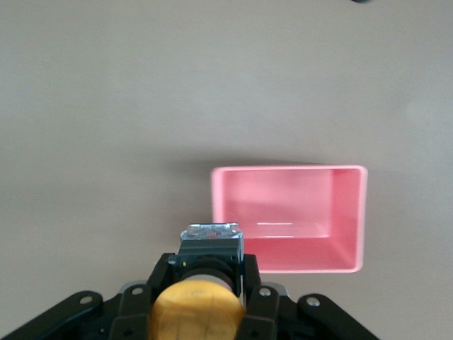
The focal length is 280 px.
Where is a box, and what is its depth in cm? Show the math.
Position in the image: (283, 258)
Opposite edges: (213, 220), (364, 218)
Size in the image = √((364 − 213)² + (220 − 218)²) = 151 px
Real size ≈ 15.9 cm
Distance from the camera = focal length × real size / size in the image = 280 × 15.9 / 151 = 29.5 cm
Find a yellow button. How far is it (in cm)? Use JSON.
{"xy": [197, 310], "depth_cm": 10.8}
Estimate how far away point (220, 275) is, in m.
0.129
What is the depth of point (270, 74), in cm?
31.7
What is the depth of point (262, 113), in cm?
32.3
